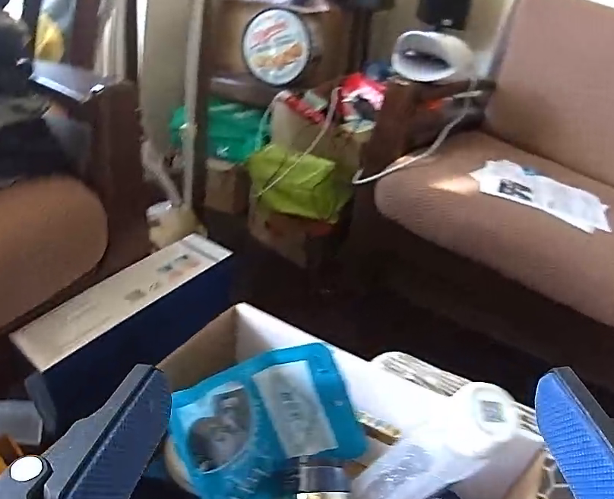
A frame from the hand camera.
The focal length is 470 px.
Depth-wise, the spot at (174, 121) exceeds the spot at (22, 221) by 34.4in.
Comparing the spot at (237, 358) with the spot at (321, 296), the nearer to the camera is the spot at (237, 358).
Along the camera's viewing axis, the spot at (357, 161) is 43.3in out.
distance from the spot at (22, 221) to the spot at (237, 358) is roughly 17.0in
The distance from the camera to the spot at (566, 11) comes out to 43.8in.
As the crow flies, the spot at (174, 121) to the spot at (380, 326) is 36.4in.
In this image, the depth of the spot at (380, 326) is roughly 44.6in.
